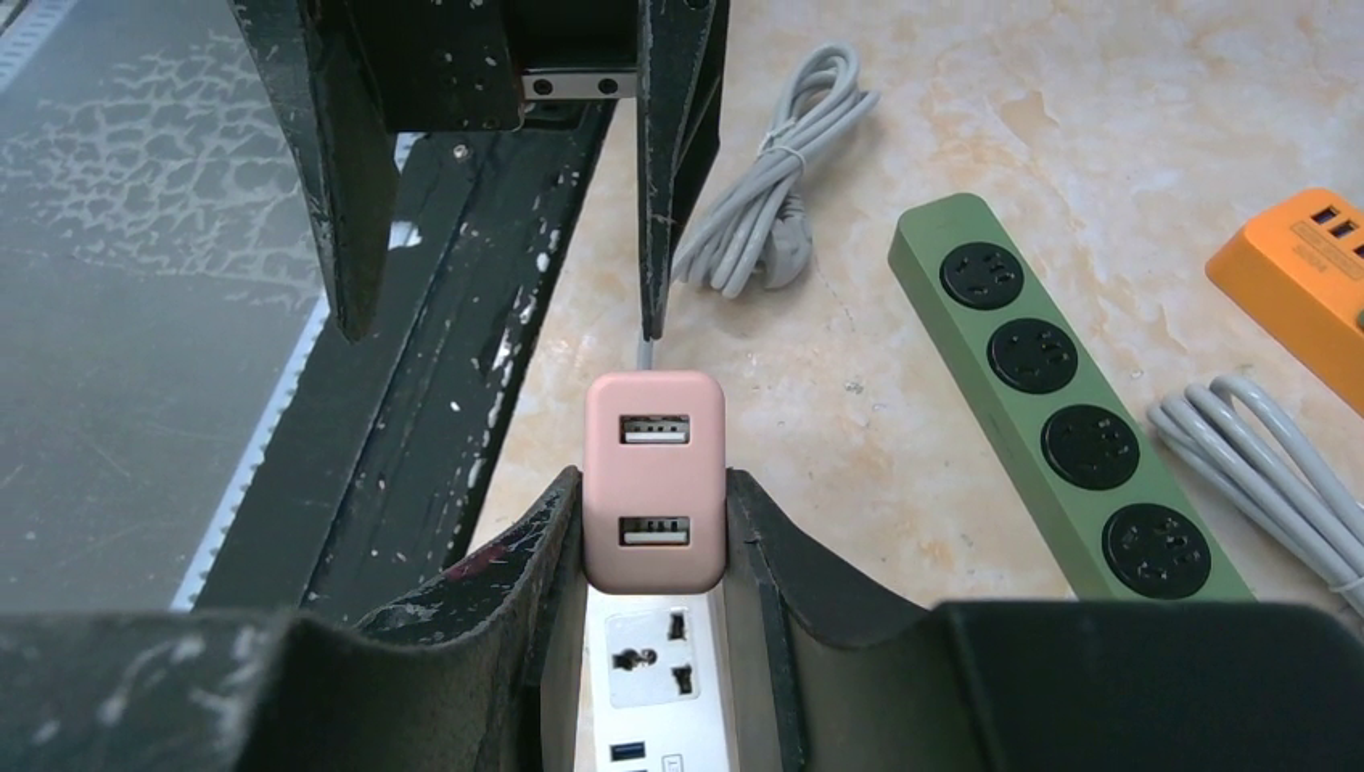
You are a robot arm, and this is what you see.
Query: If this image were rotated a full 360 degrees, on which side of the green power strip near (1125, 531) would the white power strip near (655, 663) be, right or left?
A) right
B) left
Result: B
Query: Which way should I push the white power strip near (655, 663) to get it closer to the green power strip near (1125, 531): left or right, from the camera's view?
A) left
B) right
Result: B
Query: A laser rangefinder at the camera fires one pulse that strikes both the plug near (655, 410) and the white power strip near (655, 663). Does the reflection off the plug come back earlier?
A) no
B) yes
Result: B
